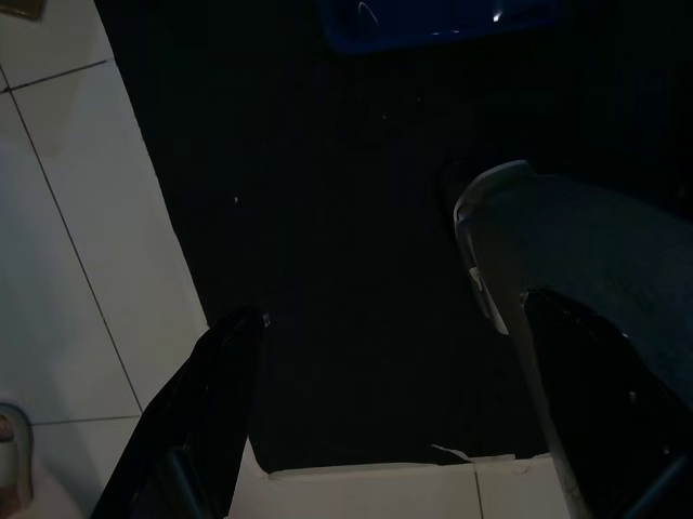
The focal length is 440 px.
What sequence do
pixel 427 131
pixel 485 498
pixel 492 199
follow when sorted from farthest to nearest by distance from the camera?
pixel 485 498, pixel 427 131, pixel 492 199

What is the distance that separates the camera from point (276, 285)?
0.657 m

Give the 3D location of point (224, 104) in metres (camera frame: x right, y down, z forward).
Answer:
(-0.170, -0.213, 0.597)

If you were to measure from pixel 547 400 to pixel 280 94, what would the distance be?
1.836ft

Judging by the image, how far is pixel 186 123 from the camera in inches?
24.32

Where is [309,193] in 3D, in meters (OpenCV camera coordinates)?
(-0.056, -0.093, 0.607)

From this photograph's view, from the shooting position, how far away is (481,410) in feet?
2.242

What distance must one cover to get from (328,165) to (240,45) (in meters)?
0.192

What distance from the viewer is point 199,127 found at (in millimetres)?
615

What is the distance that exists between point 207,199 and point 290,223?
12.8 cm

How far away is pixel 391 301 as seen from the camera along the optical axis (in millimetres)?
637

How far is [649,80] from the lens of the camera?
1.701ft

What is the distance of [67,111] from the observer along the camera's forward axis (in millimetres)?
646

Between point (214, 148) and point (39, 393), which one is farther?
point (39, 393)

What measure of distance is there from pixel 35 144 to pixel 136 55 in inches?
9.24

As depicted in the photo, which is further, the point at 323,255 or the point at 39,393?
the point at 39,393

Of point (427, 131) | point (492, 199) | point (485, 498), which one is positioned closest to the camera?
point (492, 199)

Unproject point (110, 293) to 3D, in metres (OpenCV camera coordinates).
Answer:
(-0.406, 0.057, 0.744)

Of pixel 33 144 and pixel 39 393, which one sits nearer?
pixel 33 144

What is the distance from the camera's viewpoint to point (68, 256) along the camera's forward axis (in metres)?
0.733

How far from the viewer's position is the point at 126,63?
59.5 centimetres

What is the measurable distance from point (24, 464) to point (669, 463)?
1106 mm

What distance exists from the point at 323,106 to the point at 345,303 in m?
0.277
